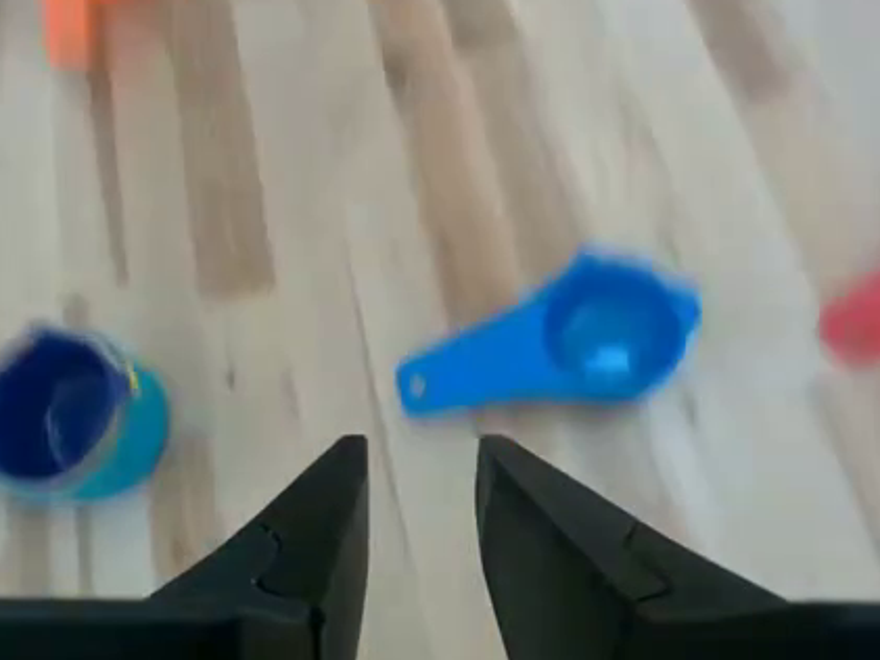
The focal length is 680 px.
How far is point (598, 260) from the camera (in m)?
0.315
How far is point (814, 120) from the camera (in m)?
0.347
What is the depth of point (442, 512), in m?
0.331
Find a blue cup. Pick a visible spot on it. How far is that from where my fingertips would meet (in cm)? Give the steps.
Where the fingertips would meet: pixel (426, 470), depth ≈ 10.9 cm
Blue cup: pixel (55, 429), depth ≈ 35.7 cm
Forward = object depth − fingertip depth = 35.7 − 10.9 = 24.8 cm
Right of the fingertips ≈ -17.2 cm
Down from the fingertips ≈ 2.0 cm
Total distance = √(forward² + right² + down²) = √(24.8² + (-17.2)² + 2.0²) = 30.2 cm
